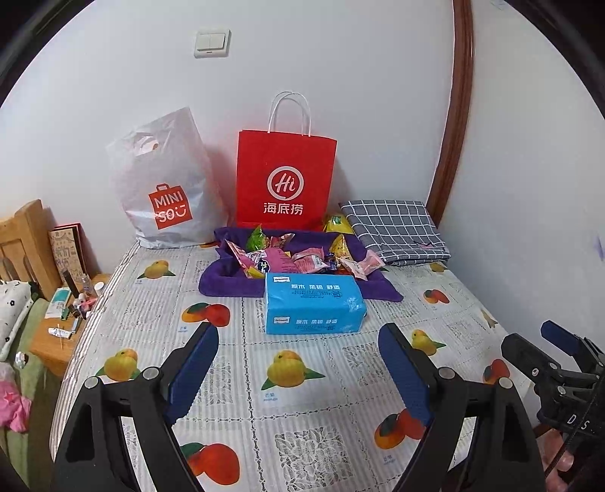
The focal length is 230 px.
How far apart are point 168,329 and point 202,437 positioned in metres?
0.181

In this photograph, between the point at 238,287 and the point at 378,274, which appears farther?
the point at 378,274

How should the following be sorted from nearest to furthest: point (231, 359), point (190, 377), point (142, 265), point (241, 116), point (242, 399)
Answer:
point (190, 377) < point (242, 399) < point (231, 359) < point (142, 265) < point (241, 116)

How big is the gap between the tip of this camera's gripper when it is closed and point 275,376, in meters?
0.197

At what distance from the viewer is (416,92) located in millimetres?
526

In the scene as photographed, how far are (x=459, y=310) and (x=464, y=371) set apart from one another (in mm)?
185

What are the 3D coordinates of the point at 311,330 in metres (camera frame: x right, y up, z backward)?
(0.019, -0.105, -0.352)

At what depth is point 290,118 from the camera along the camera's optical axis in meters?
0.530

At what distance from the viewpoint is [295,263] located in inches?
17.88

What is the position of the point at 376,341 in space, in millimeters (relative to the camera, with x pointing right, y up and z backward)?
(129, -130, -358)

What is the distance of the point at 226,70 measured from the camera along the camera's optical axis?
41.4cm

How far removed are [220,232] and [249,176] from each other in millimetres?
148

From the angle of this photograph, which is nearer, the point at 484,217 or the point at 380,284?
the point at 380,284

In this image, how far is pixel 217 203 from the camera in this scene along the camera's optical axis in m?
0.510

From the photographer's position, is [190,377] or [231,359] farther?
[231,359]

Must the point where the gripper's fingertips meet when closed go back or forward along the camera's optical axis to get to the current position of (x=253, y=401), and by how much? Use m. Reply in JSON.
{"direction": "forward", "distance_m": 0.117}

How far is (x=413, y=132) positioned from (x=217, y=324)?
77.6cm

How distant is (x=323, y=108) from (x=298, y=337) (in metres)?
0.568

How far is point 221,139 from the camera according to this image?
521 millimetres

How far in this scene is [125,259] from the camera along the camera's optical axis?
0.441m

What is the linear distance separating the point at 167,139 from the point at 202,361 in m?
0.431

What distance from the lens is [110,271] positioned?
25.08 inches

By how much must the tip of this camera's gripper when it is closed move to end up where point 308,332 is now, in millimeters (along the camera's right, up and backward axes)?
(15, -75, -223)

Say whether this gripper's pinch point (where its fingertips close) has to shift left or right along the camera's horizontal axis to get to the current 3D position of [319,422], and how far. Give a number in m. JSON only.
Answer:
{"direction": "right", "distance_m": 0.025}

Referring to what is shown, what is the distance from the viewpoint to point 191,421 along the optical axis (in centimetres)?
20.7

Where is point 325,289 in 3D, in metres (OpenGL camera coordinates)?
(0.042, -0.042, -0.361)

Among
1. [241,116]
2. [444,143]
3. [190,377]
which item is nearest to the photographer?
[190,377]
